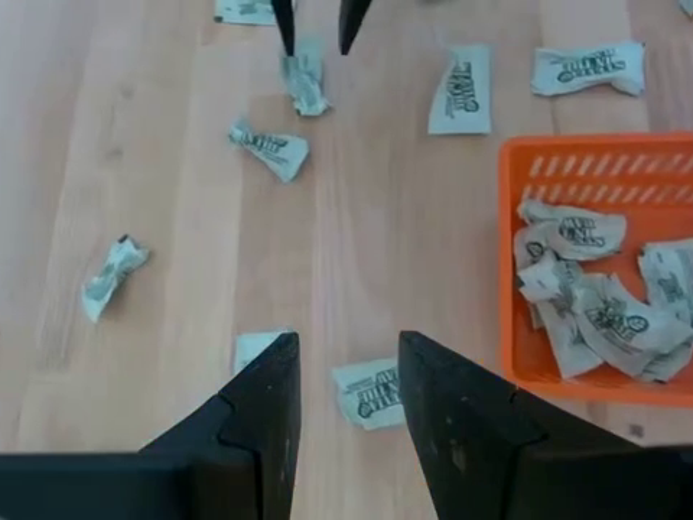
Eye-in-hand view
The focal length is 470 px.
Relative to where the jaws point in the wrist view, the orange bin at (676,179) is 1.8 cm up.
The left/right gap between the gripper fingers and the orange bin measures 16.6 cm to the right.
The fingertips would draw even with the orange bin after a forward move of 12.3 cm.
